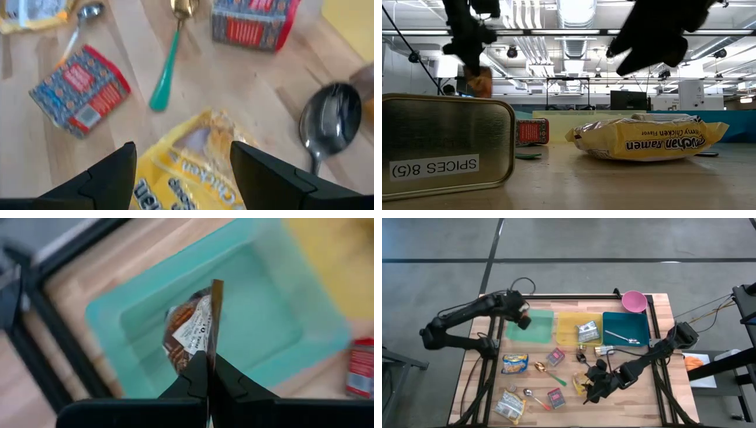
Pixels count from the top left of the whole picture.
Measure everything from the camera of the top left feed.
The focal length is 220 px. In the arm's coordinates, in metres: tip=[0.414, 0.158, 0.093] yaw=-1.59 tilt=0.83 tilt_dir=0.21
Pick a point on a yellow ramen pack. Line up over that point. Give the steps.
Yellow ramen pack: pixel (193, 181)
Where the gripper would land: (201, 175)
Gap right in the picture ≈ -0.006 m
Gap up in the picture ≈ -0.004 m
Picture right, in the arm's axes = (cos(yaw), sin(yaw)) = (cos(-1.59), sin(-1.59)) = (-0.019, -1.000)
Picture up, in the arm's axes = (-sin(yaw), cos(yaw)) = (1.000, -0.019)
Move = gap right × picture right + gap up × picture up = -0.006 × (-0.019, -1.000) + (-0.004) × (1.000, -0.019) = (-0.004, 0.006) m
New position = tip + move = (0.414, 0.158) + (-0.004, 0.006) = (0.410, 0.164) m
Distance to move = √((-0.004)² + 0.006²) = 0.007 m
Lined up to begin with (within 0.02 m)? 0.007 < 0.02, so yes
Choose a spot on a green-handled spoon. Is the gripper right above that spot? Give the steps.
Green-handled spoon: pixel (169, 66)
Where the gripper would land: (201, 175)
Gap right in the picture ≈ -0.034 m
Gap up in the picture ≈ 0.136 m
Picture right, in the arm's axes = (cos(yaw), sin(yaw)) = (cos(-1.59), sin(-1.59)) = (-0.019, -1.000)
Picture up, in the arm's axes = (-sin(yaw), cos(yaw)) = (1.000, -0.019)
Move = gap right × picture right + gap up × picture up = -0.034 × (-0.019, -1.000) + 0.136 × (1.000, -0.019) = (0.137, 0.031) m
New position = tip + move = (0.414, 0.158) + (0.137, 0.031) = (0.551, 0.189) m
Distance to move = √(0.137² + 0.031²) = 0.140 m
Lined up (within 0.02 m)? 0.140 ≥ 0.02, so no
